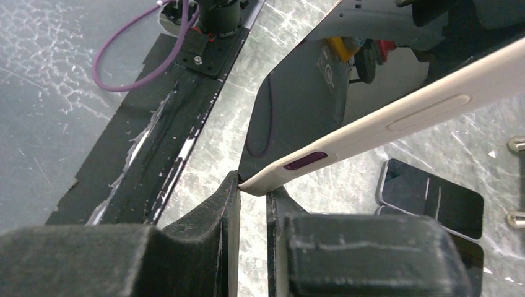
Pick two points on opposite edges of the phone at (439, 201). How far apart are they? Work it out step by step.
Physical size ~ 14.9 cm
Edges: (380, 178), (482, 218)
Size in pixels = sqrt((482 - 380)**2 + (218 - 178)**2) = 110 px
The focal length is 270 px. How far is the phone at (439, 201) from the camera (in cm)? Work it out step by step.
Distance = focal length * physical size / size in pixels = 270 * 14.9 / 110 = 36.6 cm
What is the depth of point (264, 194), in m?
0.120
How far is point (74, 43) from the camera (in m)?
0.408
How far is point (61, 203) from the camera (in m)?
0.322
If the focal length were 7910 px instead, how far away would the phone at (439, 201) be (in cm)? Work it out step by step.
Distance = focal length * physical size / size in pixels = 7910 * 14.9 / 110 = 1071.4 cm
